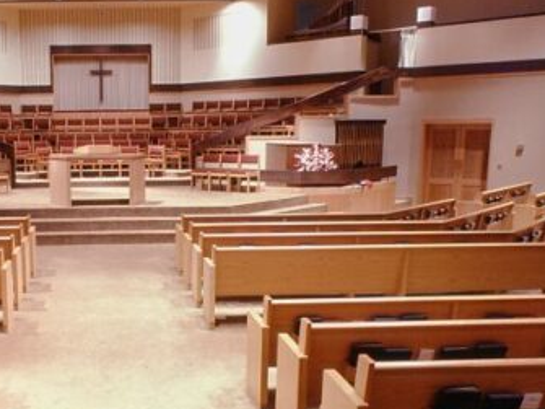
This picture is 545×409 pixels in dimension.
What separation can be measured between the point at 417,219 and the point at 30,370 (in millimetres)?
4081

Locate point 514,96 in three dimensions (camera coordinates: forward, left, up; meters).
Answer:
(8.97, -3.21, 1.55)

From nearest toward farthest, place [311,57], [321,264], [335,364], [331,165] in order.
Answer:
[335,364], [321,264], [331,165], [311,57]

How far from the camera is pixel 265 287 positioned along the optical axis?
3581 millimetres

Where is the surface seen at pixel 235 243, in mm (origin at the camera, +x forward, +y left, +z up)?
(3875, 327, -278)

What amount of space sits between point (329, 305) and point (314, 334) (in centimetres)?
38

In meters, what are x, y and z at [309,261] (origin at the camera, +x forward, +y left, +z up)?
(3.63, -0.17, -0.36)

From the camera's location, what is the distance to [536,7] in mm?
9188

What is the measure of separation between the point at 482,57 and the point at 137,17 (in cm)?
731

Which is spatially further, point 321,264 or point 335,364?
point 321,264

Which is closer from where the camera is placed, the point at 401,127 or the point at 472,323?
the point at 472,323

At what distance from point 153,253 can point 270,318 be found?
3.18 metres

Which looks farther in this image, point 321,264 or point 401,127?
point 401,127

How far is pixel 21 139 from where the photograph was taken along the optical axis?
34.5 feet

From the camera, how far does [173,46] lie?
1261 cm

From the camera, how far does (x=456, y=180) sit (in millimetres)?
9770

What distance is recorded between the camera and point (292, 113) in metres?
9.60

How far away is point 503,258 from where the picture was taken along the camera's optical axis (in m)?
3.95

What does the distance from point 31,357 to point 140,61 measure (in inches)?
423

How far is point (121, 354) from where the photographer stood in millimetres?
3032

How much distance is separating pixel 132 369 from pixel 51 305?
4.11 ft

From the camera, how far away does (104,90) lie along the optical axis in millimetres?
12376

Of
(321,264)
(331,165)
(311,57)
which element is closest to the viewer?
(321,264)
